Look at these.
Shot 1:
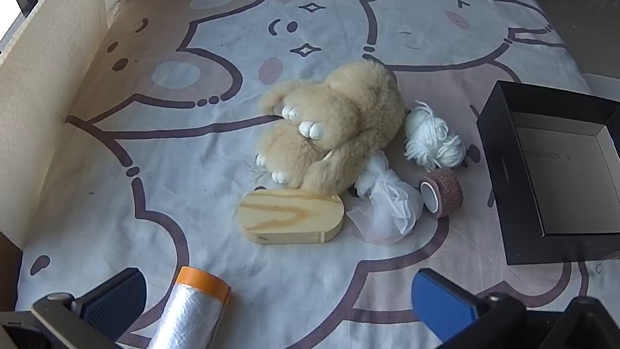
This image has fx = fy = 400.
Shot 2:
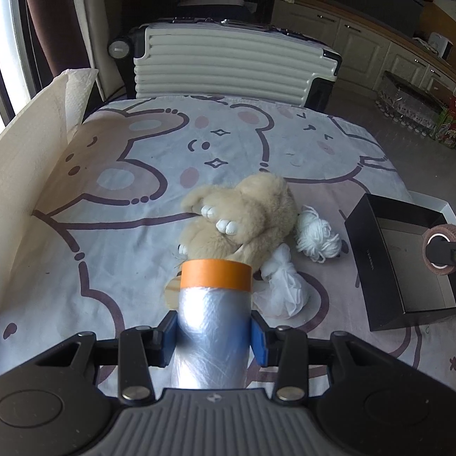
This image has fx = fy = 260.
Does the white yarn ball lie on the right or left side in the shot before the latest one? right
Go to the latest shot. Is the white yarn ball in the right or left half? right
